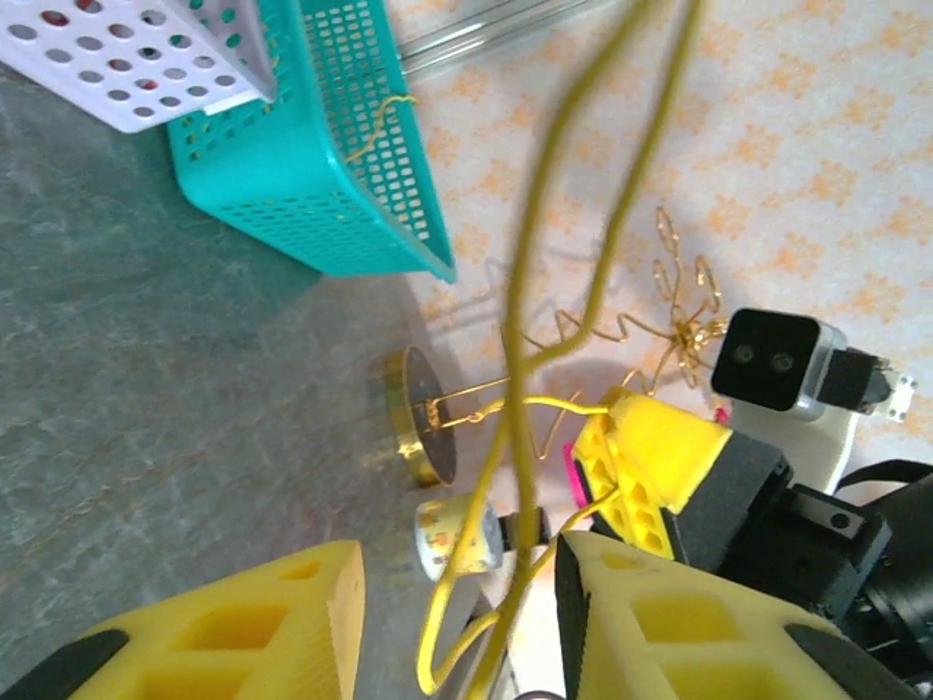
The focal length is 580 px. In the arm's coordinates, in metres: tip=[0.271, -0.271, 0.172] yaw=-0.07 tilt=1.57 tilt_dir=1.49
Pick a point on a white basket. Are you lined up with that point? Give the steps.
White basket: at (140, 64)
Spot straight below the gripper: left of the image
Error right in the image ~ -0.117 m, after correcting for the viewing angle (in raw pixels, the point is right of the landing spot)
Error up in the image ~ 0.199 m
Image right, in the arm's axes = (cos(yaw), sin(yaw)) = (cos(-0.07), sin(-0.07)) = (0.998, -0.070)
Image up, in the arm's axes = (-sin(yaw), cos(yaw)) = (0.070, 0.998)
Move = error right * image right + error up * image up = -0.117 * (0.998, -0.070) + 0.199 * (0.070, 0.998) = (-0.103, 0.207) m
New position = tip + move = (0.271, -0.271) + (-0.103, 0.207) = (0.168, -0.064) m
Distance to move = sqrt((-0.103)**2 + 0.207**2) = 0.231 m
Lined up (within 0.02 m)? 0.231 >= 0.02, so no
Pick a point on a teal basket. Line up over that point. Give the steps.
Teal basket: at (264, 166)
Spot straight below the gripper: left of the image
Error right in the image ~ -0.061 m, after correcting for the viewing angle (in raw pixels, the point is right of the landing spot)
Error up in the image ~ 0.234 m
Image right, in the arm's axes = (cos(yaw), sin(yaw)) = (cos(-0.07), sin(-0.07)) = (0.998, -0.070)
Image up, in the arm's axes = (-sin(yaw), cos(yaw)) = (0.070, 0.998)
Move = error right * image right + error up * image up = -0.061 * (0.998, -0.070) + 0.234 * (0.070, 0.998) = (-0.044, 0.238) m
New position = tip + move = (0.271, -0.271) + (-0.044, 0.238) = (0.227, -0.033) m
Distance to move = sqrt((-0.044)**2 + 0.238**2) = 0.242 m
Lined up to begin with (within 0.02 m)? 0.242 >= 0.02, so no
